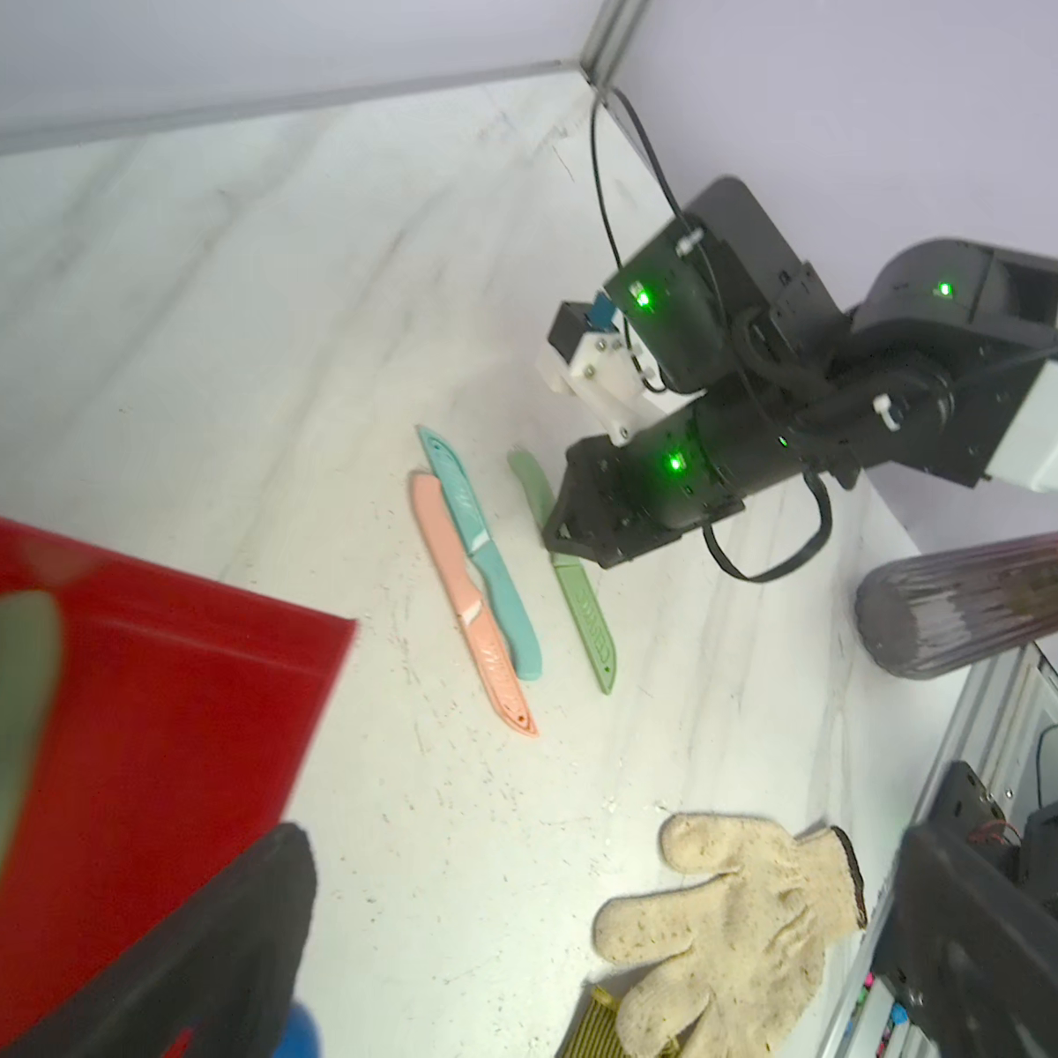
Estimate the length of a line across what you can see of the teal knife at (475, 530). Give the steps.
True size ≈ 16.6 cm
Edges: (435, 433), (536, 678)
Size in pixels = √((536 - 435)² + (678 - 433)²) = 265 px
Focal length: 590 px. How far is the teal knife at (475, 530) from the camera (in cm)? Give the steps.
Distance = focal length × true size / size in pixels = 590 × 16.6 / 265 = 37.0 cm
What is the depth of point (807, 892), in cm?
42.2
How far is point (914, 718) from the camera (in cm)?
54.9
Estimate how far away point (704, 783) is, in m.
0.419
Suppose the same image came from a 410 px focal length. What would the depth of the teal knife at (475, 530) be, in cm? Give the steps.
Distance = focal length × true size / size in pixels = 410 × 16.6 / 265 = 25.7 cm
